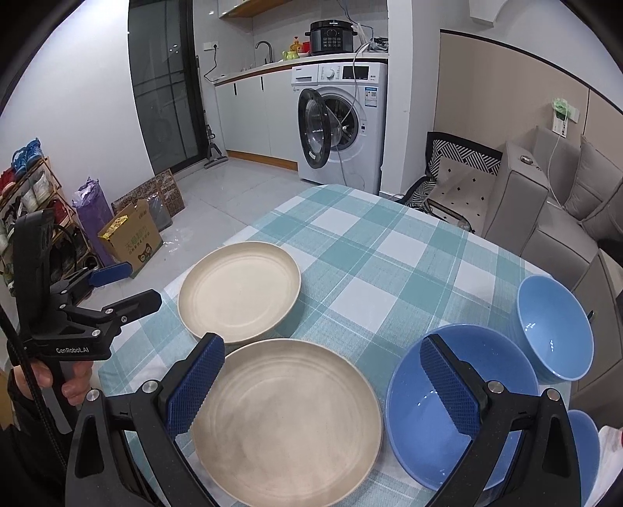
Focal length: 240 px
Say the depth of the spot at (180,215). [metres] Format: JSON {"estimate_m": 1.46}
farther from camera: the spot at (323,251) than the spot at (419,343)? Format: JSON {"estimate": true}
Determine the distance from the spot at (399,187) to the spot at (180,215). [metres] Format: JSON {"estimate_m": 1.48}
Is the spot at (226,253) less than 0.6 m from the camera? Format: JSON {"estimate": true}
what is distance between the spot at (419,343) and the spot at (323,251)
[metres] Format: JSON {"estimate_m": 0.26}
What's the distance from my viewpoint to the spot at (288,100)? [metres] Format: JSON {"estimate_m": 1.38}
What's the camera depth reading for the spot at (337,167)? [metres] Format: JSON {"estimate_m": 1.39}
